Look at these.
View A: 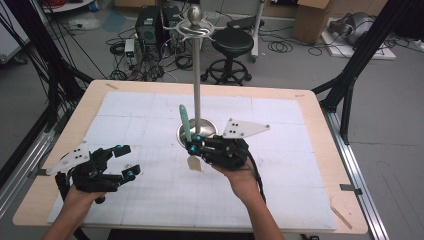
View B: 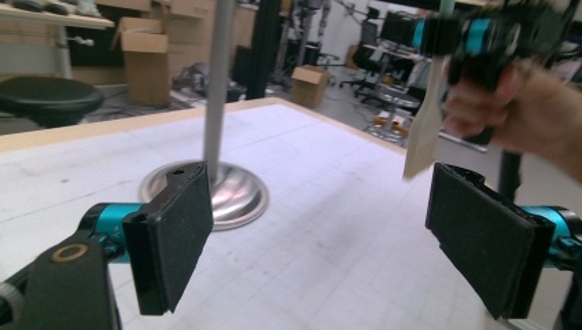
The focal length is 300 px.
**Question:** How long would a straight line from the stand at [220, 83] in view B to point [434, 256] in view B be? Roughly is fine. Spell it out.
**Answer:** thirty-one centimetres

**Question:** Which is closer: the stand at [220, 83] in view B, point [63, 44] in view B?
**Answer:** the stand at [220, 83] in view B

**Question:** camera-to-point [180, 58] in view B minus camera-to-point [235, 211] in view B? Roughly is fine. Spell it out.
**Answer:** two hundred thirty-six centimetres

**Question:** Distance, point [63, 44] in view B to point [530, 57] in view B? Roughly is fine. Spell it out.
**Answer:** two hundred eight centimetres

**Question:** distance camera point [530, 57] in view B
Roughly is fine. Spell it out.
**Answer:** twenty centimetres

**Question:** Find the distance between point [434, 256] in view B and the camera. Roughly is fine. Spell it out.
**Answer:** thirty-four centimetres

